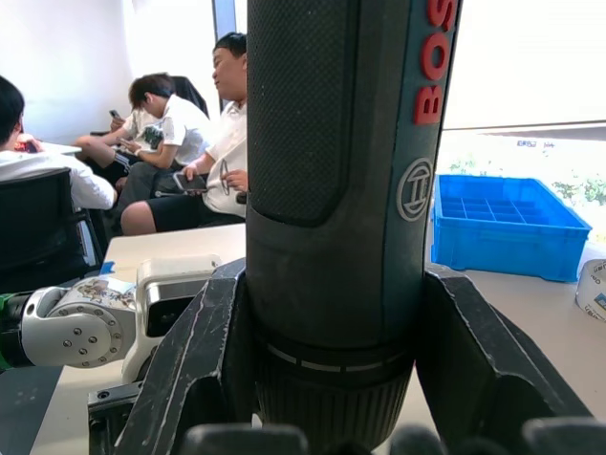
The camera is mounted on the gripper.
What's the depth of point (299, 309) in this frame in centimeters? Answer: 7.0 centimeters
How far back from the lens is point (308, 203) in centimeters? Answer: 6.2 centimeters
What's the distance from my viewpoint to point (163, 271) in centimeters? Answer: 22.3 centimeters
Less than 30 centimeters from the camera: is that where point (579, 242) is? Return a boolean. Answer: false
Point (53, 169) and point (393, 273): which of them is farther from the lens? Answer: point (53, 169)
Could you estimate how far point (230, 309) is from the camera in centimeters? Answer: 6.8 centimeters
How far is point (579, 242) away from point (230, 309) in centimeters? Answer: 57.4 centimeters
